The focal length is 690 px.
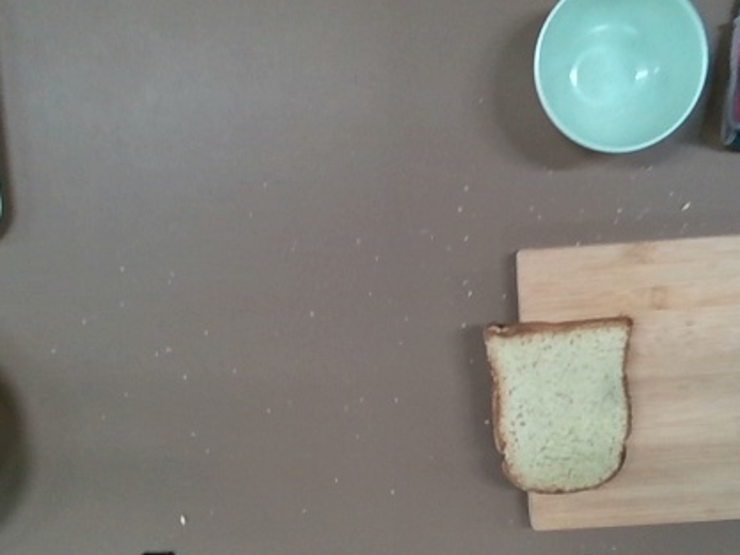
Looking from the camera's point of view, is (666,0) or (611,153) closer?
(666,0)

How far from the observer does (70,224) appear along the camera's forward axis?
1.933ft

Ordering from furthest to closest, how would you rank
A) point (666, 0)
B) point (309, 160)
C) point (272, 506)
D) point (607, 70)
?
point (272, 506)
point (309, 160)
point (607, 70)
point (666, 0)

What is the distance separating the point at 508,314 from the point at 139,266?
1.007 feet

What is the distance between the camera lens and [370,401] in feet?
1.898

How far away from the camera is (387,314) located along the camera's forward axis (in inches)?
22.35

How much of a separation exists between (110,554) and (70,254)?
0.270m

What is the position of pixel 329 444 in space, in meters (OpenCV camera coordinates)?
(-0.035, 0.143, 0.587)

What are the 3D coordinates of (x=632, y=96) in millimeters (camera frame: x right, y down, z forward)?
(196, -135, 506)

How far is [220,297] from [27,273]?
0.164 metres

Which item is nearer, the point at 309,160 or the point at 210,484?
the point at 309,160

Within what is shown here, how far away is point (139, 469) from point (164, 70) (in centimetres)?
33.6

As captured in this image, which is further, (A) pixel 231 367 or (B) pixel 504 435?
(A) pixel 231 367

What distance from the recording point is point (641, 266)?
52.4 cm

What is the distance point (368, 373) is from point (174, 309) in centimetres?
16.9

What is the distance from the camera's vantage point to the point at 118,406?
605mm

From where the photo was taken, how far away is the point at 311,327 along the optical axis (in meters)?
0.576

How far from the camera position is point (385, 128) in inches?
21.63

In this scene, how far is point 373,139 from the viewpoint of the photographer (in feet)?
1.809

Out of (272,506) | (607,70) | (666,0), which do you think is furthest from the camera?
(272,506)

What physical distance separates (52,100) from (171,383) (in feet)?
0.809

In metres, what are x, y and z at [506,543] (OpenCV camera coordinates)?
(0.119, 0.233, 0.580)

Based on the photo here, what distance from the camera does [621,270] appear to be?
1.727ft
